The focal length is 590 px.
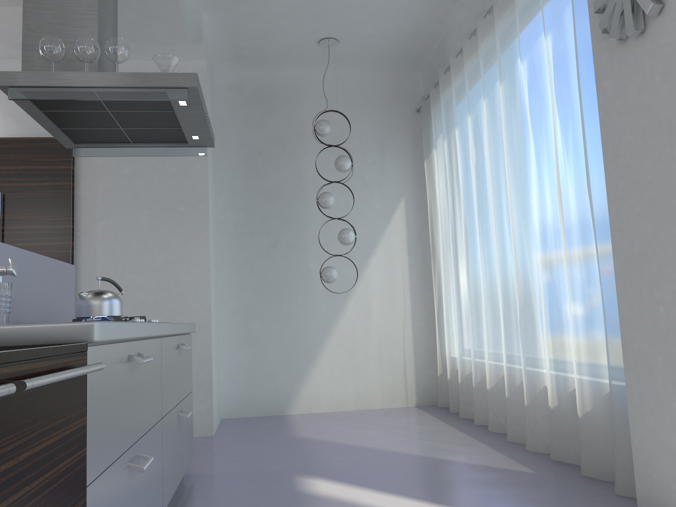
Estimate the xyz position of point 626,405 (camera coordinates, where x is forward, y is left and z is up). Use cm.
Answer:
(275, -135, -71)

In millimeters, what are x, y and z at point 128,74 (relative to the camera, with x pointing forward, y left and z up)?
(2781, 996, 851)

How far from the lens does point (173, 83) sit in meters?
2.80

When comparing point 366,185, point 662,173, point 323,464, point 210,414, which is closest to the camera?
point 662,173

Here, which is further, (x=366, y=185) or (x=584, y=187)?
(x=366, y=185)

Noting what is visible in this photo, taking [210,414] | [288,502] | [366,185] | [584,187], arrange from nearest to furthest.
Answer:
1. [288,502]
2. [584,187]
3. [210,414]
4. [366,185]

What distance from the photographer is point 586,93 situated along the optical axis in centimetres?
298

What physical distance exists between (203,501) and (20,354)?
217 cm

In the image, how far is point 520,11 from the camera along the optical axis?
368 centimetres

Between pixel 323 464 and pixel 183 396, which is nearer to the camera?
pixel 183 396

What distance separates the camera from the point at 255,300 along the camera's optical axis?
5800 millimetres

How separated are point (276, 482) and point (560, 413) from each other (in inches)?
65.5

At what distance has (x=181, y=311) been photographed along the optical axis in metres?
4.86

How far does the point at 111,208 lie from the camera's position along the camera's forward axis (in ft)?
16.0

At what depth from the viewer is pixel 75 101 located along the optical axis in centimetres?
296

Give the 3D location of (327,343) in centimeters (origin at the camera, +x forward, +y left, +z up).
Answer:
(584, 11, -90)

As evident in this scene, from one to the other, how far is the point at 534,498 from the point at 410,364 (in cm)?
313

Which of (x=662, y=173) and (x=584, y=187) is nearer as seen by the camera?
(x=662, y=173)

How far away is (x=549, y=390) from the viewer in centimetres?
345

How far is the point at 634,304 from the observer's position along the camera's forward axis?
101 inches

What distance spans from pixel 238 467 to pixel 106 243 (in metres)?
2.25

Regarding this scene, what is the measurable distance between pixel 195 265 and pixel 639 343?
3468mm

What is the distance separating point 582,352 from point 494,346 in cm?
126
